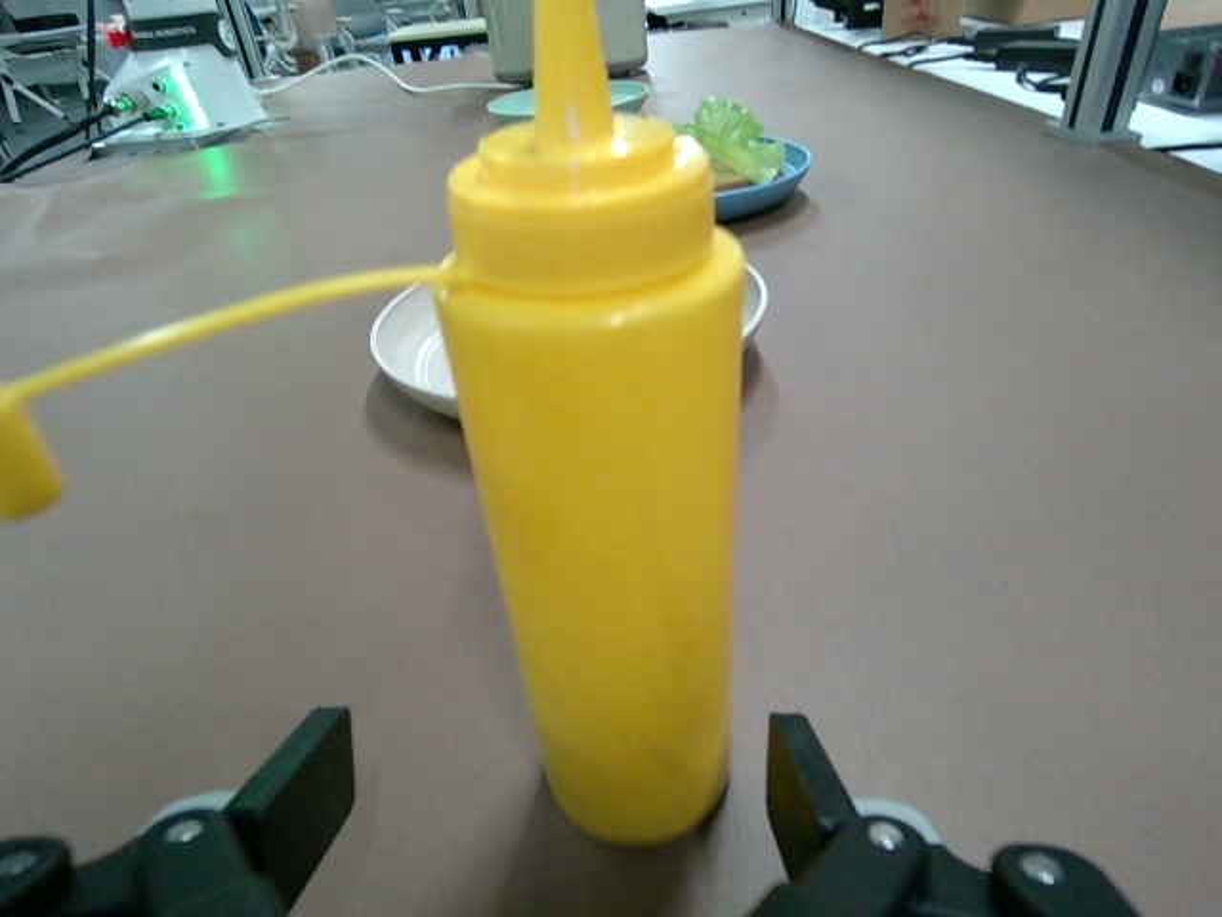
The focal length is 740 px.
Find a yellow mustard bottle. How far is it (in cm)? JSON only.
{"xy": [592, 287], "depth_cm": 9.2}
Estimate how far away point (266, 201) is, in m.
0.706
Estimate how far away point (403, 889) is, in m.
0.169
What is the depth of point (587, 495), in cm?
10.8
